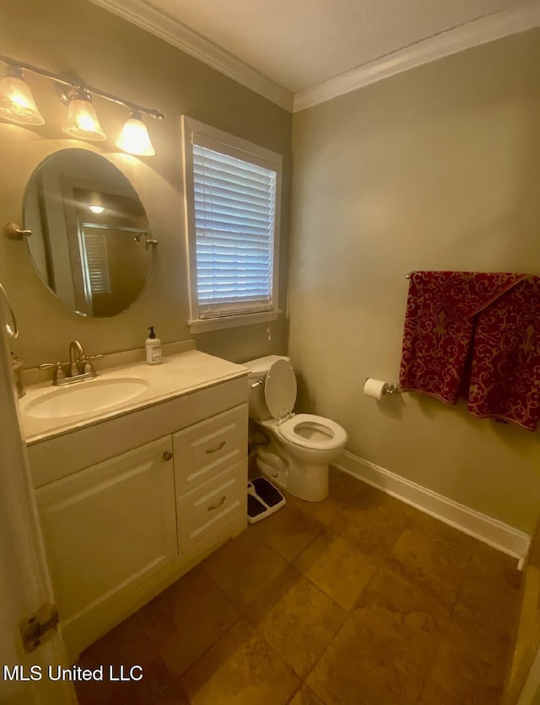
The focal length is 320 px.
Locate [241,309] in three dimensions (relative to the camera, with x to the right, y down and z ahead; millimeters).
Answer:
(-184, -282, 2062)

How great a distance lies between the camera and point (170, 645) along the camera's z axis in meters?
1.21

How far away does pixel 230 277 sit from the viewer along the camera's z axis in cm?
198

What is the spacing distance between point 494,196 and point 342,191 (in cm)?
80

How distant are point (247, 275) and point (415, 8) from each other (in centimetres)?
141

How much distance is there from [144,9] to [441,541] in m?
2.86

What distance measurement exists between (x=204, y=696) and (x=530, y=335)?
1874 millimetres

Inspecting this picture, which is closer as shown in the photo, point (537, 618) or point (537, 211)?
point (537, 618)

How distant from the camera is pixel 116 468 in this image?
3.68ft

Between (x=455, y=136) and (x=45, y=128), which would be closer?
(x=45, y=128)

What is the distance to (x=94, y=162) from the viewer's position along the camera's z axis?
1.36 meters

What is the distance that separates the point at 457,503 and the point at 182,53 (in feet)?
8.95

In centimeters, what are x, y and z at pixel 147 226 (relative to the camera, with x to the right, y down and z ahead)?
(-60, -62, 155)

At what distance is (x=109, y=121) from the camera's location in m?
1.36

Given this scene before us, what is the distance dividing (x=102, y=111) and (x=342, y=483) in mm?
2376

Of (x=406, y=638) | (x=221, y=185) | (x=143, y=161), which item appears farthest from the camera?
(x=221, y=185)

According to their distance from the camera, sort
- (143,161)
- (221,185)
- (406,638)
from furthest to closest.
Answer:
(221,185) > (143,161) > (406,638)

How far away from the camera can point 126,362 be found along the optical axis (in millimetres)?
1569

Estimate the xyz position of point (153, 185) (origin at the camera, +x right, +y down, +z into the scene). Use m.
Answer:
(-0.57, -0.82, 1.55)

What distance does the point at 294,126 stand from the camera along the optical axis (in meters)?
2.11

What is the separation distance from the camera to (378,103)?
1.73 m

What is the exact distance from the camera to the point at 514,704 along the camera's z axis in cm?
81
